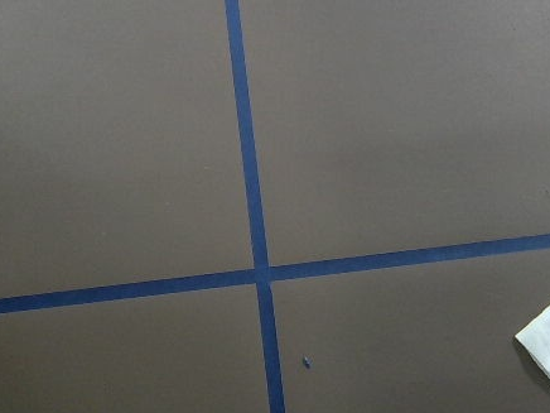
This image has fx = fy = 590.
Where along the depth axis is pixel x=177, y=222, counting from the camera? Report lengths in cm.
40.2 centimeters.

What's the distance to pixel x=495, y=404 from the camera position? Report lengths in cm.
38.8 centimeters.

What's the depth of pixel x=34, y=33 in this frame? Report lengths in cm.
42.0 centimeters.

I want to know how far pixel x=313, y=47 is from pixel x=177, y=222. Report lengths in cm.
15.9 centimeters.

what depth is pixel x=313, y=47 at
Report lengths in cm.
42.1 centimeters.

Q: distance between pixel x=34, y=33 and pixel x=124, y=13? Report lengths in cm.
6.6 centimeters.

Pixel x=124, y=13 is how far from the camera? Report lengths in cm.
42.3 centimeters.

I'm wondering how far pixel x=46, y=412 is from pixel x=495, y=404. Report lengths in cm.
29.4 centimeters.

